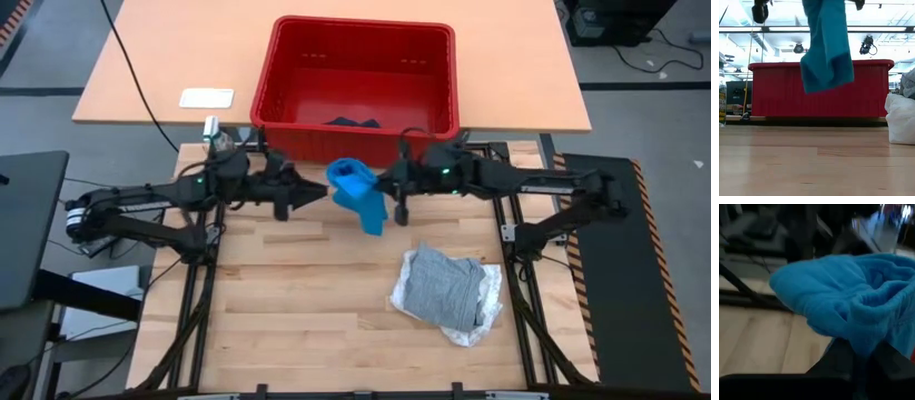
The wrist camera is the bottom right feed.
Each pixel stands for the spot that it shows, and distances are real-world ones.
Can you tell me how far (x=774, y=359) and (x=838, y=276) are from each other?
17.07 inches

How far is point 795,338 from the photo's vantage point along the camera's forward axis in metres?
0.559

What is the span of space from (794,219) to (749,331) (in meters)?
0.431

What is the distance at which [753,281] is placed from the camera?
0.794 m

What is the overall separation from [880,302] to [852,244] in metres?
0.172

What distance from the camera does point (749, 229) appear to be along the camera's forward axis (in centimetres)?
103.2

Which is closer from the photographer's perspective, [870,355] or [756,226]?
[870,355]

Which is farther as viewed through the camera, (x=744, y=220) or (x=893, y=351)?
(x=744, y=220)

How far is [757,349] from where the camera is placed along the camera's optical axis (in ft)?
1.693

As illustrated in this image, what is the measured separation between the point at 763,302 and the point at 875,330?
1.997ft

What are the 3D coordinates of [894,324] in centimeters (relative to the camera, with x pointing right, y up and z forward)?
(3.8, -1.1, 8.7)

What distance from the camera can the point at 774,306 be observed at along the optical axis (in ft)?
2.142

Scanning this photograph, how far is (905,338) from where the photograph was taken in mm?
98

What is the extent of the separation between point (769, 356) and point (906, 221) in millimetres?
4516

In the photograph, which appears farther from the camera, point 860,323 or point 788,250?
point 788,250

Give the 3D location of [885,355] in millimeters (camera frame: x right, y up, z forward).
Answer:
(27, -21, 68)

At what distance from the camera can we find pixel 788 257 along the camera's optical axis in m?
0.955

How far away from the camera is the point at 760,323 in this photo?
0.601 m

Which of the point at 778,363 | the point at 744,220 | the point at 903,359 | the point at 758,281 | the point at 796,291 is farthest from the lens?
the point at 744,220

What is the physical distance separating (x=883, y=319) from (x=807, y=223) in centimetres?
17.4

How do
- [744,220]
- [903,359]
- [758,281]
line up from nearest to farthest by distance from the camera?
1. [903,359]
2. [758,281]
3. [744,220]

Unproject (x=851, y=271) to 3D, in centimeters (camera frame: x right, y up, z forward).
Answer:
(2.1, 1.9, 11.3)

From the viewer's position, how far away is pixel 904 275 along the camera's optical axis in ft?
0.344
